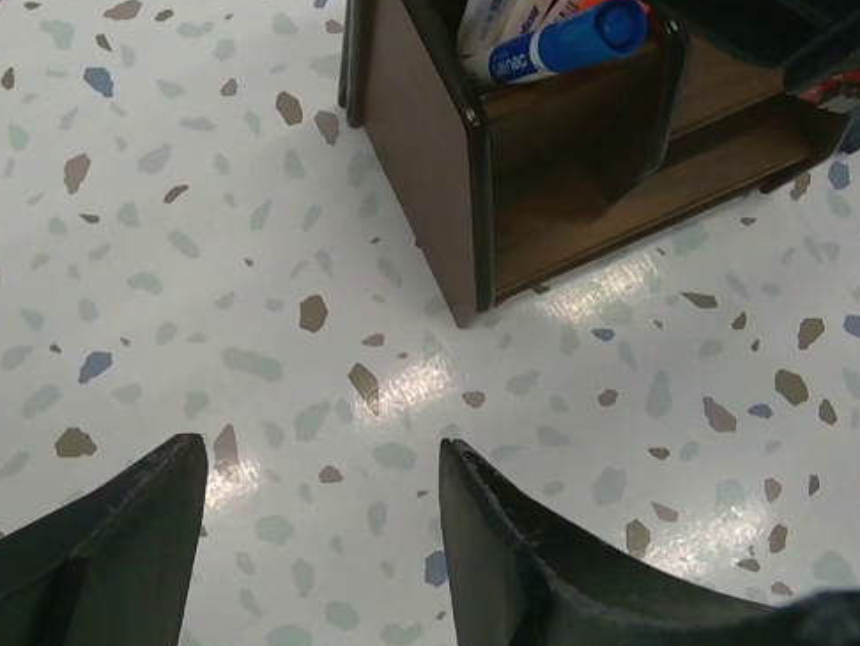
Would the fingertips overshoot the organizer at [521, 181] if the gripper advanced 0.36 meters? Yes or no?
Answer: yes
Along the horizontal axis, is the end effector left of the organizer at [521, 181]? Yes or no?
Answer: yes
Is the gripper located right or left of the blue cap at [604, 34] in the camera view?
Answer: left
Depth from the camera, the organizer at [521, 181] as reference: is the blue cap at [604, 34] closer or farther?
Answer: closer
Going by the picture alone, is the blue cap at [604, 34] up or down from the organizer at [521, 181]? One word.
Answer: up
